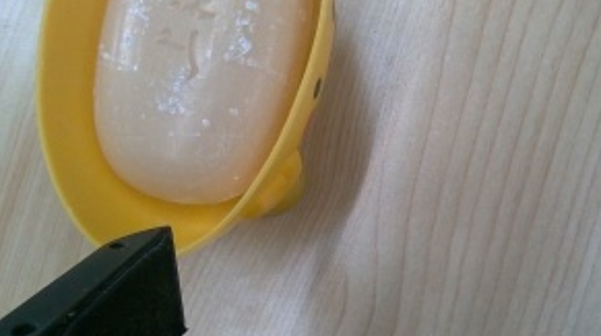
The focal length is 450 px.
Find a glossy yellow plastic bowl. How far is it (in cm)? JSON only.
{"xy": [112, 211], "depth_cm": 12.0}
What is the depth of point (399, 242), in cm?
15.7
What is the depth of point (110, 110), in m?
0.122
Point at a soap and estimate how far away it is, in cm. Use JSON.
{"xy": [205, 46], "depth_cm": 11.9}
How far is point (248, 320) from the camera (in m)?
0.162
